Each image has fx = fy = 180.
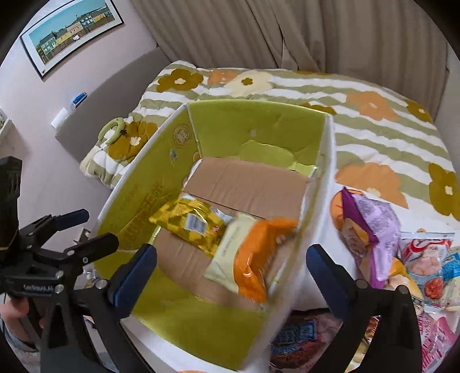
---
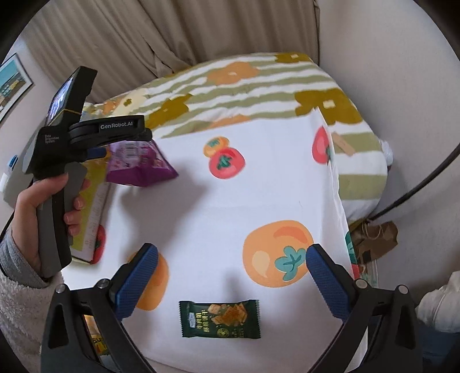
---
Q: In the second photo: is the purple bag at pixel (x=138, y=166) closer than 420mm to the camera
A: yep
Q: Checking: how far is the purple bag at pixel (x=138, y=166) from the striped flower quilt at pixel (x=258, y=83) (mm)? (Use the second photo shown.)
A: The real-world distance between the purple bag at pixel (x=138, y=166) and the striped flower quilt at pixel (x=258, y=83) is approximately 723mm.
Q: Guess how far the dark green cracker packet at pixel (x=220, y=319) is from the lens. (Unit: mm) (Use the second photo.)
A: Along the camera's viewing axis, the dark green cracker packet at pixel (x=220, y=319) is 176mm out.
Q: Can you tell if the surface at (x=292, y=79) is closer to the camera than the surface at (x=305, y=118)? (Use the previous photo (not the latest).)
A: nope
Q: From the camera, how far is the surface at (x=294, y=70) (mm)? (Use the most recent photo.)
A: The surface at (x=294, y=70) appears at a camera distance of 711mm.
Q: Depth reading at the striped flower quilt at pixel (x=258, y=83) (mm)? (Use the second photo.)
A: From the look of it, the striped flower quilt at pixel (x=258, y=83) is 708mm from the camera.
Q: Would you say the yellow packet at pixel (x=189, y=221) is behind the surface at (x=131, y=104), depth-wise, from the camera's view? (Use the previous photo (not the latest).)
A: nope
